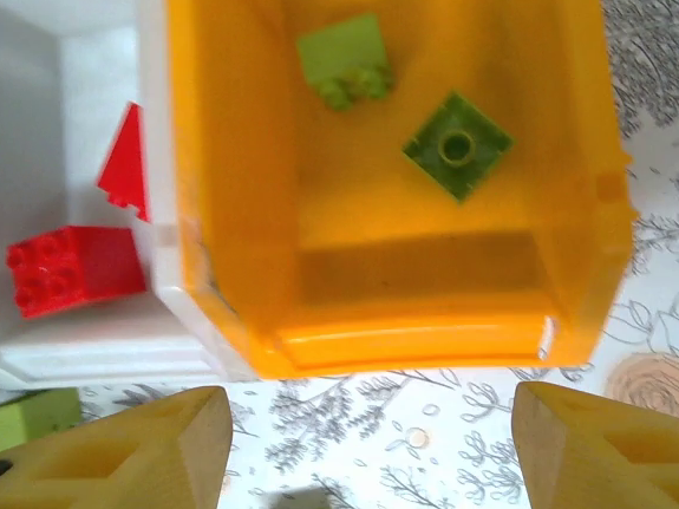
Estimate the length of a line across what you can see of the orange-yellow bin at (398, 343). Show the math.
True span ≈ 13.3 cm
Edge pixels: (146, 163), (627, 158)
Apparent span = √((627 - 146)² + (163 - 158)²) = 481 px
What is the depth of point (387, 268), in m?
0.198
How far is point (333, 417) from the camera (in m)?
0.204
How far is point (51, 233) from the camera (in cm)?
18.8
